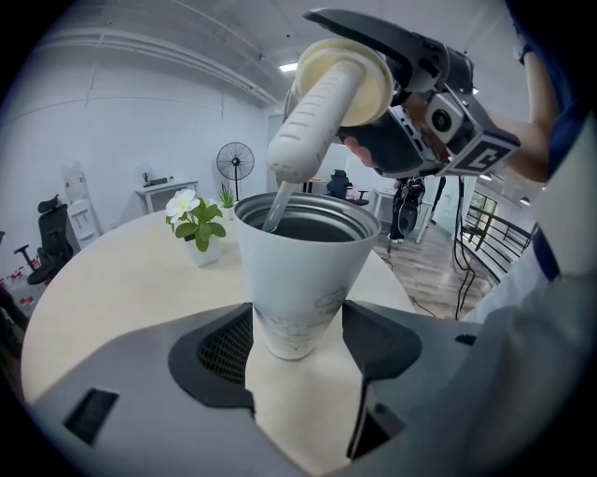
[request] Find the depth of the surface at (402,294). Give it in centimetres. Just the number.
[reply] 21.8
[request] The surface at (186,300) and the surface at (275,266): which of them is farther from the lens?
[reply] surface at (186,300)
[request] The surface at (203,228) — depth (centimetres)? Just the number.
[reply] 20.3
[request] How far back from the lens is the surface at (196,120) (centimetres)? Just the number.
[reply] 178.8
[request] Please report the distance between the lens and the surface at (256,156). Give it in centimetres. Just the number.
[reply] 351.9
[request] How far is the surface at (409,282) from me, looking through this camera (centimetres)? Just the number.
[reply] 130.5
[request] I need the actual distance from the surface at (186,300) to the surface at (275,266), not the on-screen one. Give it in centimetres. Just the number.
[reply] 23.1
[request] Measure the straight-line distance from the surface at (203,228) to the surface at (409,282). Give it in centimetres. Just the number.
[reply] 187.3
